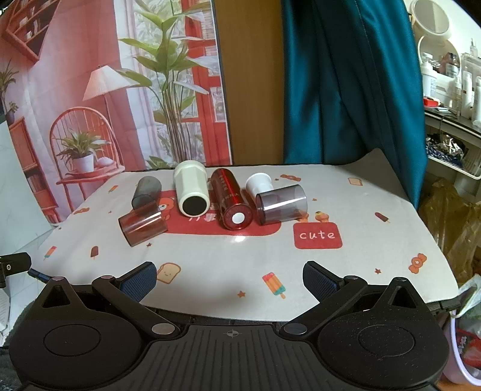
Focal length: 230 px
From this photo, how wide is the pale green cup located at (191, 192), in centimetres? Approx. 6.9 cm
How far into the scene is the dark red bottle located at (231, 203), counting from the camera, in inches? Approx. 16.2 in
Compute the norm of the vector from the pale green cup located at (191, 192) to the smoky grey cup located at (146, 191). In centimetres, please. Approx. 13.3 cm
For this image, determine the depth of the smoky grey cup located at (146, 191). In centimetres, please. Approx. 49.9 cm
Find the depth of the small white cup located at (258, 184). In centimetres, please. Approx. 46.4 cm
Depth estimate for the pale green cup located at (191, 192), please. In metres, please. Approx. 0.445 m
